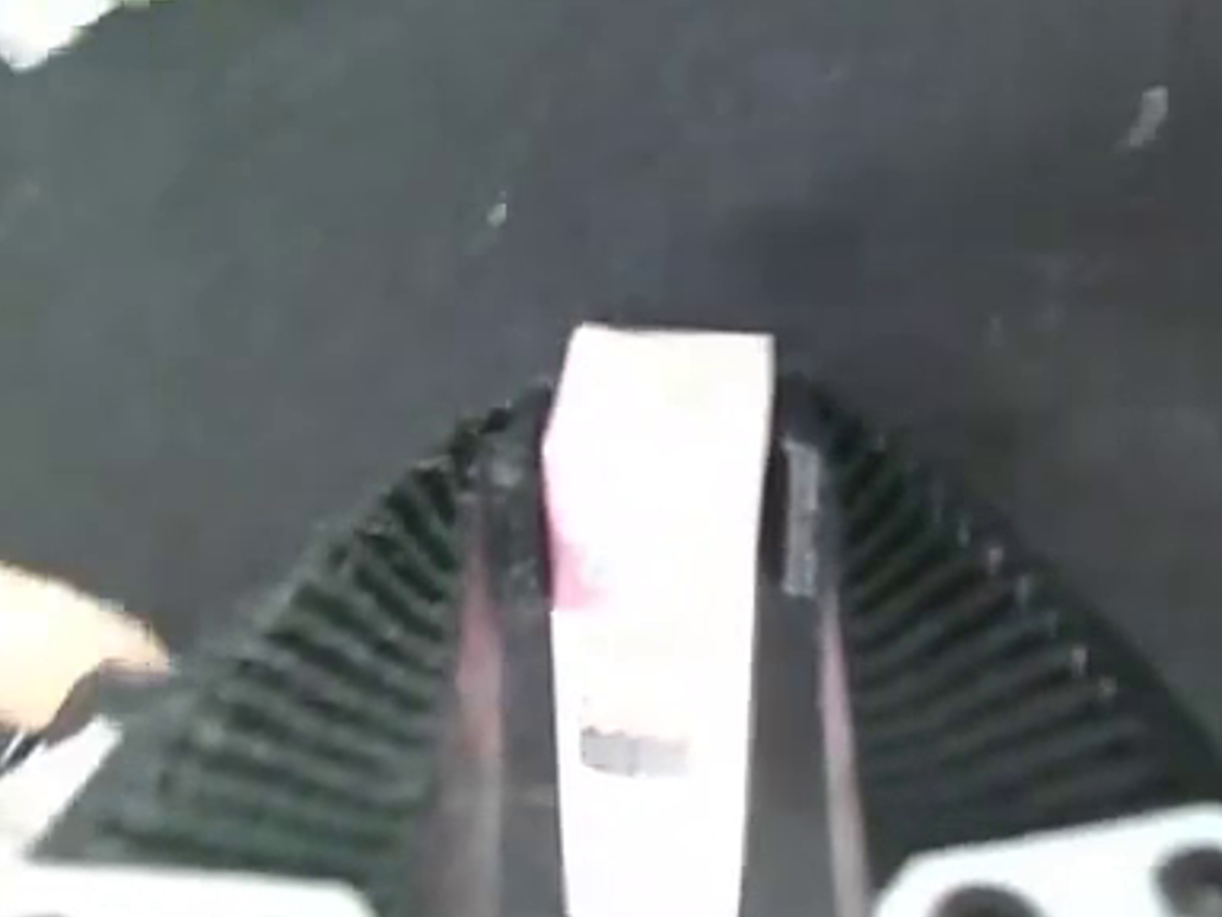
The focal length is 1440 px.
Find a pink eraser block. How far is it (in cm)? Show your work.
Position in the image: (657, 444)
Edges: (552, 625), (752, 638)
Apparent span = √((752 − 552)² + (638 − 625)²) = 200 px
True span ≈ 1.8 cm
Depth = focal length × true span ÷ apparent span = 1440 × 1.8 ÷ 200 = 13.0 cm
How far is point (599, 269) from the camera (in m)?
0.145
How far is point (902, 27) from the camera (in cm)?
12.3
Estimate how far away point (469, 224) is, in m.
0.145
